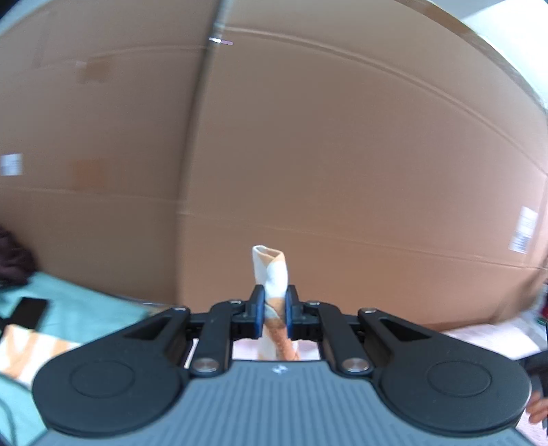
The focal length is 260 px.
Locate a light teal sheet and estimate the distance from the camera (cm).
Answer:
(86, 305), 31.8 cm

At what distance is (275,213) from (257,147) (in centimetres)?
7.7

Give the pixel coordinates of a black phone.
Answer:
[29,314]

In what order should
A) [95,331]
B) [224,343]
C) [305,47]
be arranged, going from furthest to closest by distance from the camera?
1. [95,331]
2. [305,47]
3. [224,343]

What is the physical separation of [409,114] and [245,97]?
20.0 cm

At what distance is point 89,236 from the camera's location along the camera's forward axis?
0.324 metres

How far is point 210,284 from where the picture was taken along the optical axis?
12.44 inches

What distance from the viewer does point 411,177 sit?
0.294 metres

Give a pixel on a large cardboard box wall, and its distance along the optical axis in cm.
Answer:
(308, 137), 27.0 cm

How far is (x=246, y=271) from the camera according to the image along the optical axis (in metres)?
0.315

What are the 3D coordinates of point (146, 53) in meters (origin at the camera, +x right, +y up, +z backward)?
(-0.187, 0.240, -0.250)

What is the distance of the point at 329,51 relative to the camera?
241 mm

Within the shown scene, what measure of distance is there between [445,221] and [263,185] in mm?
265

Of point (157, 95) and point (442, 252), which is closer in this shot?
point (157, 95)

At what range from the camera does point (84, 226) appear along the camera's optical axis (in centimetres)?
31.8

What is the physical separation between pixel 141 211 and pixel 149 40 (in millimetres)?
249

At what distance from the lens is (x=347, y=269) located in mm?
331

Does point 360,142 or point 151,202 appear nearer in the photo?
point 360,142

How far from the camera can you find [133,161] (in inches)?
11.72

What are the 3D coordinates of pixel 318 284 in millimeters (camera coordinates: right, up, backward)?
(48, -76, -336)
